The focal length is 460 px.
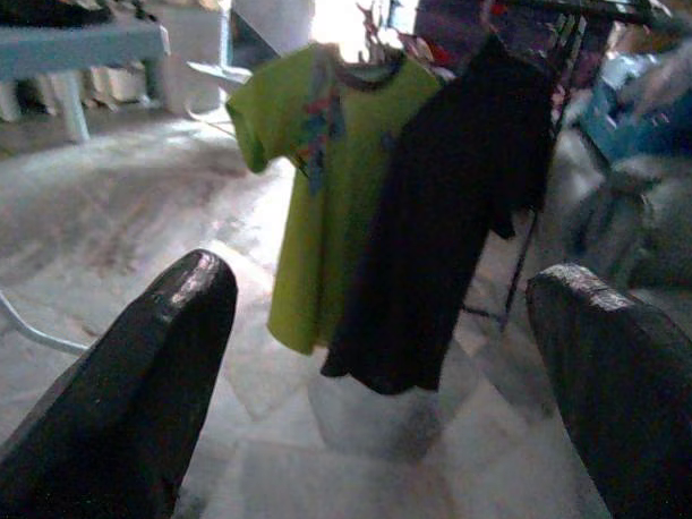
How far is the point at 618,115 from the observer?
3.419 ft

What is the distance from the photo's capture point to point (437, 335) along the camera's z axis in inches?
34.03

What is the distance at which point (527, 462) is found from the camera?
95.2cm

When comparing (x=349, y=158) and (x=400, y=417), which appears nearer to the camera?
(x=349, y=158)

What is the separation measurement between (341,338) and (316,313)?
0.103m

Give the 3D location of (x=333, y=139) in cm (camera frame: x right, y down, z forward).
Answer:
(-1.9, -18.1, 69.0)

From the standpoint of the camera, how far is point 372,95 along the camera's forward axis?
666 millimetres

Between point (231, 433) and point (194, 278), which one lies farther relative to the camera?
point (231, 433)

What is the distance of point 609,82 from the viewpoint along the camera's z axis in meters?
1.129

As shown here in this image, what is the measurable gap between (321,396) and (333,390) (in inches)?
1.29

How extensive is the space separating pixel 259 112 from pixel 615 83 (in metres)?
0.943

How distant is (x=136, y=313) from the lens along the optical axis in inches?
3.00

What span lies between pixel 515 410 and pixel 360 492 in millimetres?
423

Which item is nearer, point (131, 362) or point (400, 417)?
point (131, 362)

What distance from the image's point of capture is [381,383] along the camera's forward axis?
878 millimetres

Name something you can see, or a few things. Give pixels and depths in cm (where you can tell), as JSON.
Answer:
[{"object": "shirts", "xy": [322, 169], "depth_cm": 71.2}, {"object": "rack", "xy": [571, 3]}]

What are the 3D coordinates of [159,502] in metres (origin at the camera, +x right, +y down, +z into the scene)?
(-0.029, 0.037, 0.071)

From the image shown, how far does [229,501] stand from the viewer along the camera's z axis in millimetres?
814
